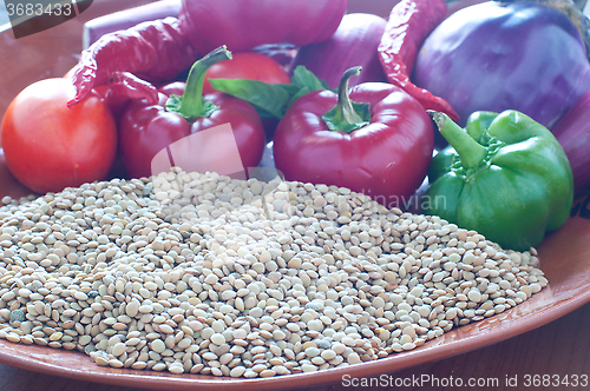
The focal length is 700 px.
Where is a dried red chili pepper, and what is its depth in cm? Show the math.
Location: (133, 58)
Edge pixels: (72, 79), (188, 41)
Size in pixels = √((188 − 72)² + (79 − 41)²) = 122 px
True size ≈ 7.0 cm
Depth = focal length × true size ÷ size in pixels = 700 × 7.0 ÷ 122 = 40.2 cm
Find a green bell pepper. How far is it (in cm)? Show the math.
Location: (500, 178)
Edge pixels: (440, 151), (569, 211)
Size in pixels = √((569 − 440)² + (211 − 151)²) = 142 px
True size ≈ 6.9 cm
Depth = focal length × true size ÷ size in pixels = 700 × 6.9 ÷ 142 = 34.0 cm
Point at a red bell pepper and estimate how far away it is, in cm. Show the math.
Location: (358, 140)
Edge pixels: (275, 133), (432, 147)
Size in pixels = √((432 − 275)² + (147 − 133)²) = 158 px
True size ≈ 8.1 cm
Depth = focal length × true size ÷ size in pixels = 700 × 8.1 ÷ 158 = 35.9 cm
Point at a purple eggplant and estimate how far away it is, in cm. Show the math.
Location: (346, 51)
Edge pixels: (292, 72), (384, 31)
Size in pixels = √((384 − 292)² + (72 − 31)²) = 101 px
True size ≈ 6.2 cm
Depth = focal length × true size ÷ size in pixels = 700 × 6.2 ÷ 101 = 43.0 cm
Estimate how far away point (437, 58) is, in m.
0.404
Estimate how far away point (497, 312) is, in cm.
29.5
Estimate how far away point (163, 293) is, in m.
0.289
